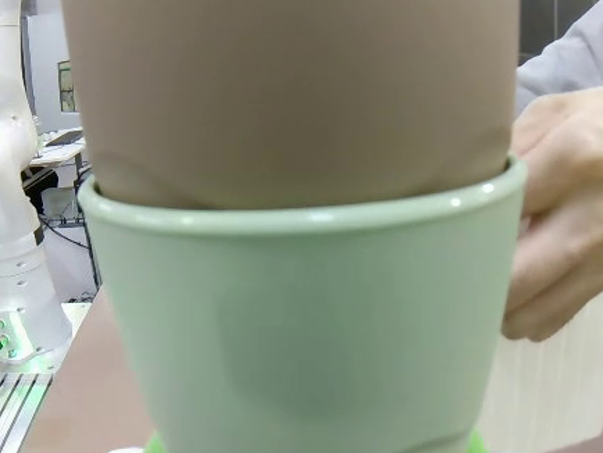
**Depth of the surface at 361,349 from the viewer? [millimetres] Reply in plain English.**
The surface at 361,349 appears at a camera distance of 66 mm.

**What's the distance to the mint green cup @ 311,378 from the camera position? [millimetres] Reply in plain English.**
In camera coordinates, the mint green cup @ 311,378 has a depth of 67 mm.

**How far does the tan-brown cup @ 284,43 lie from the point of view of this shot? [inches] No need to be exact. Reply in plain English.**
Relative to the camera, the tan-brown cup @ 284,43 sits at a depth of 2 in.

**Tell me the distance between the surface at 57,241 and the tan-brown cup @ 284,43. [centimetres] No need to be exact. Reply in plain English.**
The surface at 57,241 and the tan-brown cup @ 284,43 are 263 cm apart.

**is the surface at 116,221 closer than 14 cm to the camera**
yes

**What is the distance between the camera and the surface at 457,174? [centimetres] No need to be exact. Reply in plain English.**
The surface at 457,174 sits 6 cm from the camera.

